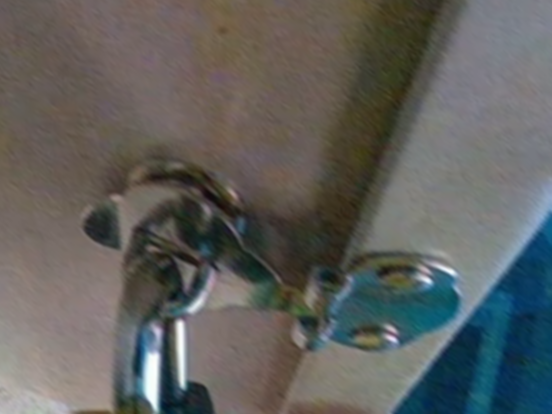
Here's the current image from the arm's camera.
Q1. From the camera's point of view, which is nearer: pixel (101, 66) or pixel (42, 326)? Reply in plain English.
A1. Pixel (101, 66).

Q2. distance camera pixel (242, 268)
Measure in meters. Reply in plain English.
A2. It's about 0.078 metres away.

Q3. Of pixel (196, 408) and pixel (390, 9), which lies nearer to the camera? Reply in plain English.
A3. Pixel (390, 9) is closer to the camera.

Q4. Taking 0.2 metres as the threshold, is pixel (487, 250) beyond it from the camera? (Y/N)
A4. N.

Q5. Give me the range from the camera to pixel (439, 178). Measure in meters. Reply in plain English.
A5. I'd estimate 0.064 metres.

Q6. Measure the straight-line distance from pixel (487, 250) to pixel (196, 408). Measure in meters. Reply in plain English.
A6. approx 0.031 metres

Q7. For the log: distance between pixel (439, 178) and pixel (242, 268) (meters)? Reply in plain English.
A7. approx 0.023 metres

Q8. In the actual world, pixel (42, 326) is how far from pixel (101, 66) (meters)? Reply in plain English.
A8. Looks like 0.077 metres.

